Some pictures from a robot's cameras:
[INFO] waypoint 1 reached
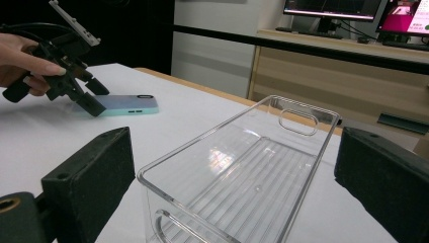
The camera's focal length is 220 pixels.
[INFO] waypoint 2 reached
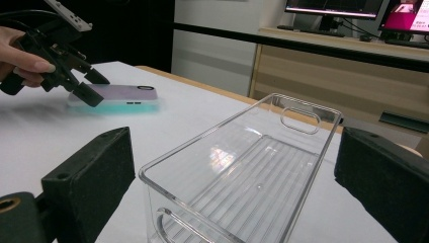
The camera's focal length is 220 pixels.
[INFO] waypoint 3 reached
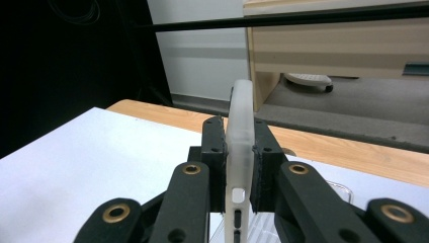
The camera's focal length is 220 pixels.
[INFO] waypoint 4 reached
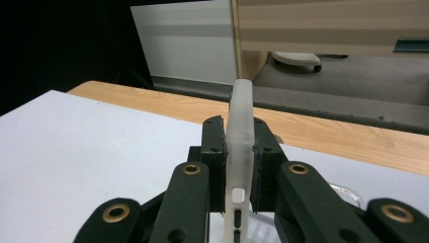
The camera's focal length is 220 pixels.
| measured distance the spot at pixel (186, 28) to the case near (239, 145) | 149.4 cm |
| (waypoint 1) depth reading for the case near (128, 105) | 40.1 cm |
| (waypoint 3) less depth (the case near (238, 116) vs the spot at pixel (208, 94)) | the case near (238, 116) |
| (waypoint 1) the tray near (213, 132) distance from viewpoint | 21.3 cm |
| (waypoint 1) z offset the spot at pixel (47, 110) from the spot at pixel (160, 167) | 21.1 cm |
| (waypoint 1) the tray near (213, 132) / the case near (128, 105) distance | 24.7 cm |
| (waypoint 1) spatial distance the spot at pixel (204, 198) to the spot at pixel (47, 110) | 32.9 cm |
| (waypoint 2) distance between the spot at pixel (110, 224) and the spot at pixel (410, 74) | 141.0 cm |
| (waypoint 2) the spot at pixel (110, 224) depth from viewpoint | 18.7 cm |
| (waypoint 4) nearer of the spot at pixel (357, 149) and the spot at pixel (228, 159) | the spot at pixel (228, 159) |
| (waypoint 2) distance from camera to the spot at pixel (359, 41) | 118.1 cm |
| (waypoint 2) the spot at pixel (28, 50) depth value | 31.0 cm |
